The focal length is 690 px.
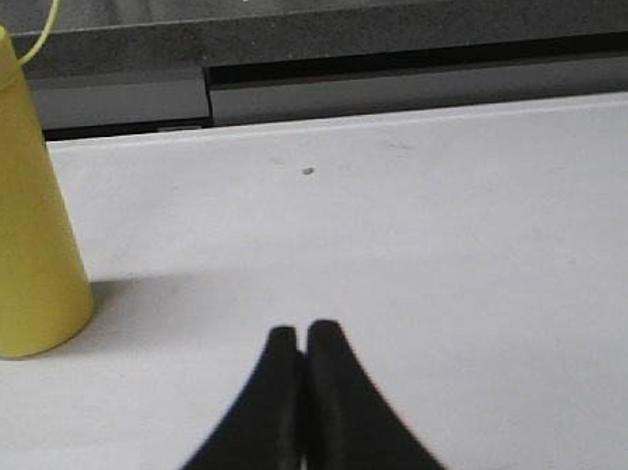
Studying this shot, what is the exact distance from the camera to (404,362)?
1.138 ft

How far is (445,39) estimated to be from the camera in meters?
0.546

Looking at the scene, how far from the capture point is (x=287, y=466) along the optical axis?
3.00 inches

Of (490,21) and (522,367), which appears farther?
(490,21)

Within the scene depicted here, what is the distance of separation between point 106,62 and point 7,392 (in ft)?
0.975

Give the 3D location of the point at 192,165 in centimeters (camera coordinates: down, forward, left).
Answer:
(-5.5, 54.0, 9.6)

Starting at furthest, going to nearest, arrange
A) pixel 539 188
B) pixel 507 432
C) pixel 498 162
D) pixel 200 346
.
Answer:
pixel 498 162, pixel 539 188, pixel 200 346, pixel 507 432

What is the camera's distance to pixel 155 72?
574mm

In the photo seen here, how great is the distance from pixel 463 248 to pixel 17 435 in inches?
10.28

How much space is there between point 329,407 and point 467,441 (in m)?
0.237

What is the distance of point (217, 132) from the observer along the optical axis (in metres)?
0.587

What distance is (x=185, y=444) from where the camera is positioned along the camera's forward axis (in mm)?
317

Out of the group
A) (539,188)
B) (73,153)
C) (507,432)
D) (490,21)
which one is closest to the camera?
(507,432)

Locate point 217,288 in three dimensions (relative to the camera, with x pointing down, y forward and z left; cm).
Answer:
(3.2, 40.9, 5.7)

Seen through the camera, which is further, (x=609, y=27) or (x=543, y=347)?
(x=609, y=27)

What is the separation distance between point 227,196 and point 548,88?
0.298 m

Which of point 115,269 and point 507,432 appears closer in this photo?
point 507,432

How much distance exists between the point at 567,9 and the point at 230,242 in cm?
32.3

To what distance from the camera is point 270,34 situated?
1.774ft

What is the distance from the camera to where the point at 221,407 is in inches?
13.12

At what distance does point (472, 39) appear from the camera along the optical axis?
546 millimetres

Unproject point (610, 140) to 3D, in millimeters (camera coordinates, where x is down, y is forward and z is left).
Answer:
(-71, 516, -221)

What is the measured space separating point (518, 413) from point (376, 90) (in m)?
0.342
